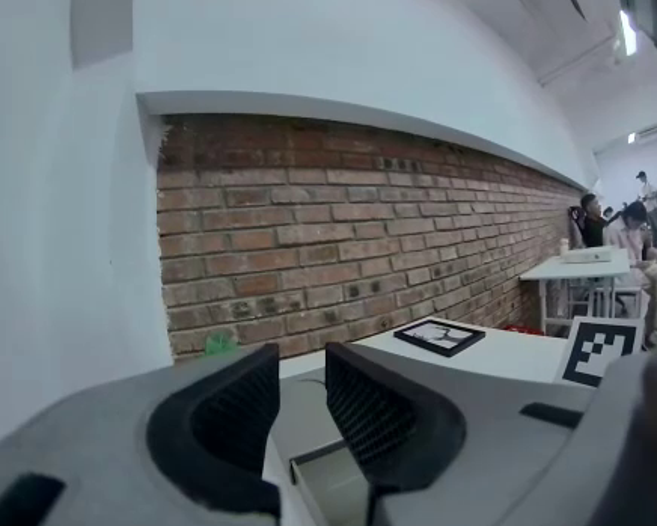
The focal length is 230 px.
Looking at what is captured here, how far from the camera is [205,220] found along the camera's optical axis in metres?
0.51

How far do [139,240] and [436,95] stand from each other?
1.05 metres

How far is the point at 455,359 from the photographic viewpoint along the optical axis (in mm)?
472

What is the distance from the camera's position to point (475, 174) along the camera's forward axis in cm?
100.2

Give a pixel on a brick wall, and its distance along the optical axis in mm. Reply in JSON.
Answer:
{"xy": [348, 225], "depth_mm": 679}

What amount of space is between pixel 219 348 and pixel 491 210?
131.7cm

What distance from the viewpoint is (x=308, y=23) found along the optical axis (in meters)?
0.47

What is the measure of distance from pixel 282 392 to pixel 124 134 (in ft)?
1.82

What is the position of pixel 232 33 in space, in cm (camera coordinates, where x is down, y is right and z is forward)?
(-58.7, -23.4, 37.6)

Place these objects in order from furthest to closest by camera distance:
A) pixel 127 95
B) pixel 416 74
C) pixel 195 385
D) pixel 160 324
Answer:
1. pixel 416 74
2. pixel 160 324
3. pixel 127 95
4. pixel 195 385

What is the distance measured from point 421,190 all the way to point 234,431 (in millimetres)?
907

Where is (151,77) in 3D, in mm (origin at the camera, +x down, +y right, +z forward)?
(-402, -385, 308)

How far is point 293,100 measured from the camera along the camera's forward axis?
0.48m

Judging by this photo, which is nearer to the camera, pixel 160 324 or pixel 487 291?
pixel 160 324

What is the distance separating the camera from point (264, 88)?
0.42 m

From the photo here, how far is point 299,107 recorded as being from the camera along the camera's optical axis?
516 millimetres

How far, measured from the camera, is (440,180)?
0.88 m

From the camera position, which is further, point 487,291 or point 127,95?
point 487,291
